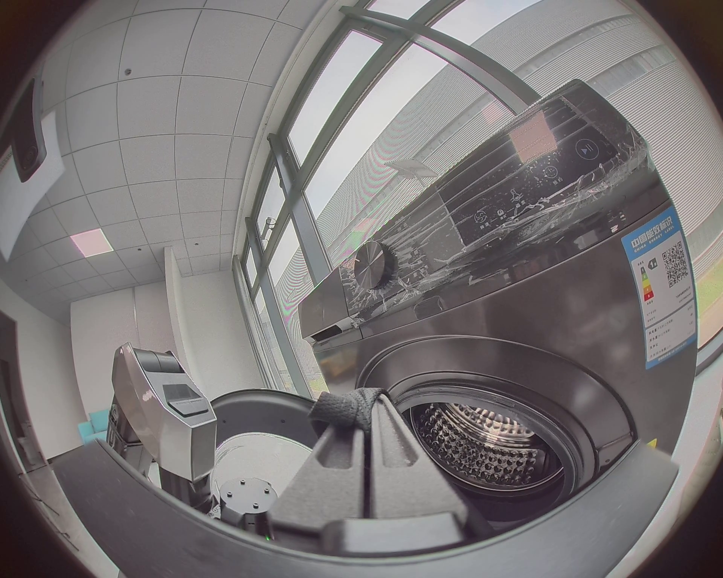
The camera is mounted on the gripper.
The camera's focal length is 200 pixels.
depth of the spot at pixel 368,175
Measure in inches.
around 42 inches
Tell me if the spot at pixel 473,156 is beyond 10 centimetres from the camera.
yes
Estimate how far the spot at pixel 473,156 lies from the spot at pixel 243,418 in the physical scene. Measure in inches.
around 21 inches
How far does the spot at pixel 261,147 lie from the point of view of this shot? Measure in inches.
around 66 inches
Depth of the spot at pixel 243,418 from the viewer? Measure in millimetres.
around 308 millimetres
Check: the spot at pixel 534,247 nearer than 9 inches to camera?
yes
